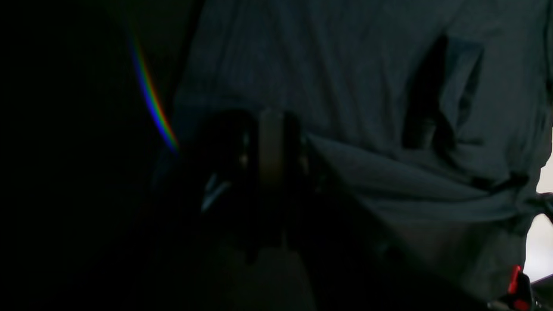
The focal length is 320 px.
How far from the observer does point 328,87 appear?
17.8 centimetres

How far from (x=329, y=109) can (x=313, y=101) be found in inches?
0.61

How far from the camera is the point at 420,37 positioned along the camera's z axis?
0.24 metres

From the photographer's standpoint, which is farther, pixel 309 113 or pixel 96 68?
pixel 309 113

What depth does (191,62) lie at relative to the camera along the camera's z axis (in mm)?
120

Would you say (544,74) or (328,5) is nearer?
(328,5)

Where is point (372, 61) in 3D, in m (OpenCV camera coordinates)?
(0.060, -0.059, 0.203)

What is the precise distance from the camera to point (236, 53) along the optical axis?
13.3 centimetres

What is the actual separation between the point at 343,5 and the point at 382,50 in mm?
48

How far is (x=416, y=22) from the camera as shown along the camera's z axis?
0.23 metres

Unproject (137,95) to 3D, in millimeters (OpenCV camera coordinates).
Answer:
(-48, -21, 109)

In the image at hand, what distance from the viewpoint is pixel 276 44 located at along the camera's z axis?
0.15m

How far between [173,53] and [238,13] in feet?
0.11

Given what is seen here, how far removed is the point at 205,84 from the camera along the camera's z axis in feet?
0.41

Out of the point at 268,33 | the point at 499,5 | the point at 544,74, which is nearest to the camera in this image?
the point at 268,33

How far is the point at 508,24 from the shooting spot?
367mm

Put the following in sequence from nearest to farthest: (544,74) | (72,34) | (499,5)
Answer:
(72,34) → (499,5) → (544,74)

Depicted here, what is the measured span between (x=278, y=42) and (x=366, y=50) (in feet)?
0.24

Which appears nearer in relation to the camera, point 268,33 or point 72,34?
point 72,34

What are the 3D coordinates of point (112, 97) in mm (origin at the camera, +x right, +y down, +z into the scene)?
(-54, -19, 103)

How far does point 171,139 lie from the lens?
0.12 m

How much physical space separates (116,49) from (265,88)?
0.06 metres

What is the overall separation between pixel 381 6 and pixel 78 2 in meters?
0.17
